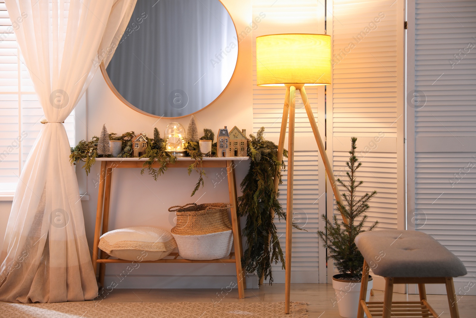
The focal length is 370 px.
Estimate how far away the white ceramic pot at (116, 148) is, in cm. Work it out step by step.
Edges: (115, 140), (115, 157)
True span ≈ 10.4 cm
Span in the image = 157 - 140 = 17 px
Depth = focal length × true span / span in the image = 370 × 10.4 / 17 = 226.4 cm
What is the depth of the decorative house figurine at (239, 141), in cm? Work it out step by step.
Edges: (235, 125), (236, 156)
True span ≈ 18.6 cm
Span in the image = √((236 - 235)² + (156 - 125)²) = 31 px
Depth = focal length × true span / span in the image = 370 × 18.6 / 31 = 222.0 cm
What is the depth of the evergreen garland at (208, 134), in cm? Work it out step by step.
Edges: (200, 138), (213, 140)
True span ≈ 8.8 cm
Span in the image = √((213 - 200)² + (140 - 138)²) = 13 px
Depth = focal length × true span / span in the image = 370 × 8.8 / 13 = 250.5 cm
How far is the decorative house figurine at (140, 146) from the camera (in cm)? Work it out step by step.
Edges: (140, 133), (139, 156)
True span ≈ 14.4 cm
Span in the image = √((140 - 139)² + (156 - 133)²) = 23 px
Depth = focal length × true span / span in the image = 370 × 14.4 / 23 = 231.7 cm
